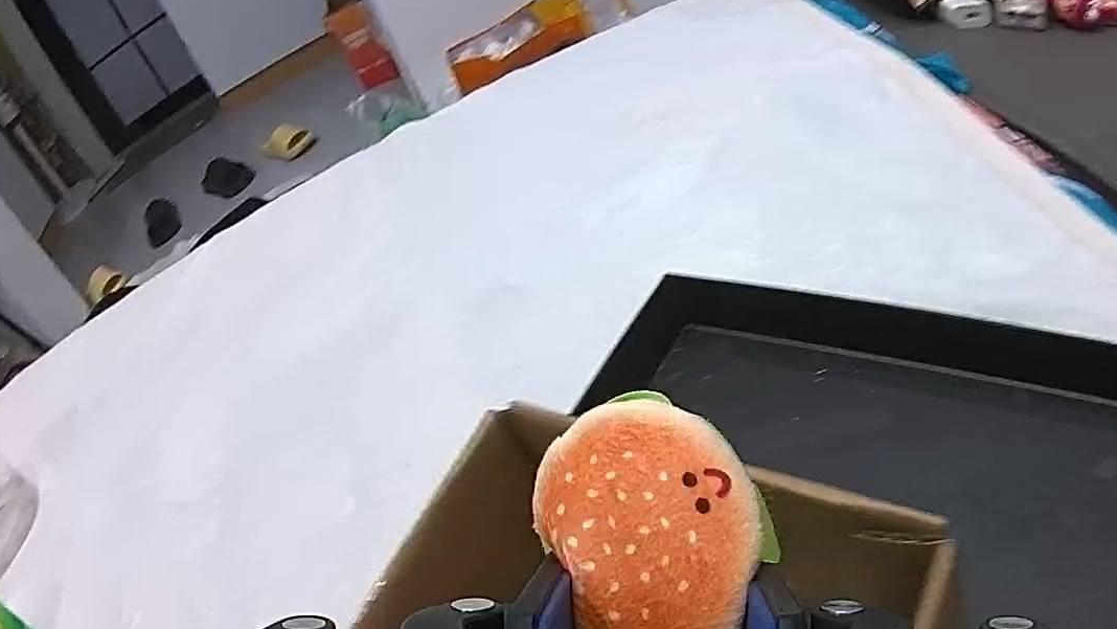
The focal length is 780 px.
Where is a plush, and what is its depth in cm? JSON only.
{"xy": [648, 508], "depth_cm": 12.5}
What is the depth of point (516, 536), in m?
0.276
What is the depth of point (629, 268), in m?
0.451
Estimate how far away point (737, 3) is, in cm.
63.8
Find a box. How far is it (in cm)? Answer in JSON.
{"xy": [887, 555], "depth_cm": 20.5}
